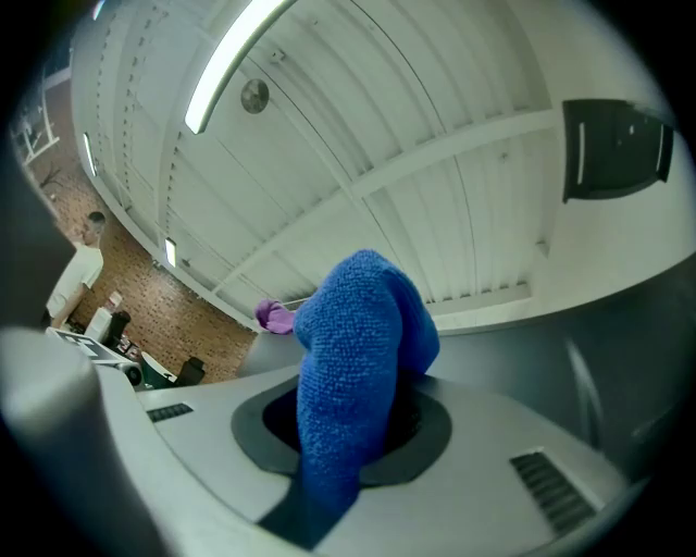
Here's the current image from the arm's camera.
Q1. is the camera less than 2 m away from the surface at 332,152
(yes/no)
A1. Yes

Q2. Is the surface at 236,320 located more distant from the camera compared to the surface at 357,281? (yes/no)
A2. Yes

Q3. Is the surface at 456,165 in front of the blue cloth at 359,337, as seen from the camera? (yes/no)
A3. No

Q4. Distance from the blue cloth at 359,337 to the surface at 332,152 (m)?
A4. Around 1.29 m

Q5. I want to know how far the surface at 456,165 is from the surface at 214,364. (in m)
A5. Around 5.02 m

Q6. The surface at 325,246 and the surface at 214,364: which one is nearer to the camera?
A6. The surface at 325,246

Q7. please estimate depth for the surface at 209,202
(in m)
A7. Around 1.54 m

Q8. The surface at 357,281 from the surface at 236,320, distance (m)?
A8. Around 4.51 m

